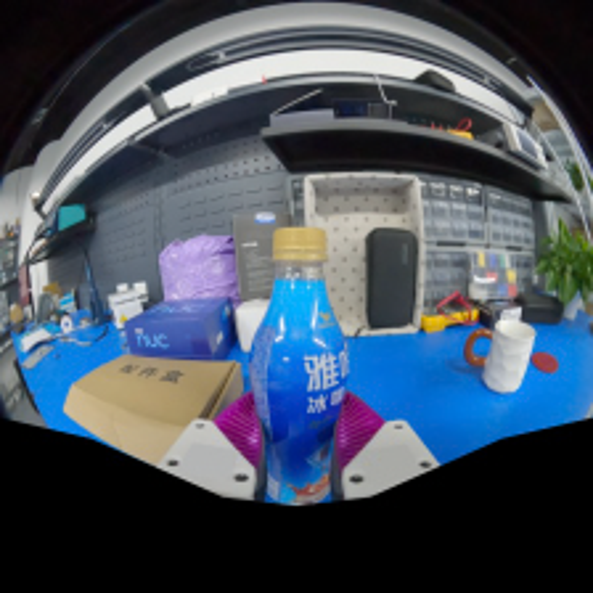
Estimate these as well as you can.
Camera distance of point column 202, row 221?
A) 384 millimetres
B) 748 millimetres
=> B
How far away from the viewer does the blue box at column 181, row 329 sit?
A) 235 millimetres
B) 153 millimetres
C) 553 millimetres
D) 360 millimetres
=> D
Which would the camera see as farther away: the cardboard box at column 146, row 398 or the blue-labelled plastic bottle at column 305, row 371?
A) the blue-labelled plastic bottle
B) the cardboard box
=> B
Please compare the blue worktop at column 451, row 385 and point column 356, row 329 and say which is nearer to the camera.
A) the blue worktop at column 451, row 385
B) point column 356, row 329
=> A
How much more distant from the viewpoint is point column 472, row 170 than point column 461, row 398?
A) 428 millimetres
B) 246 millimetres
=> B
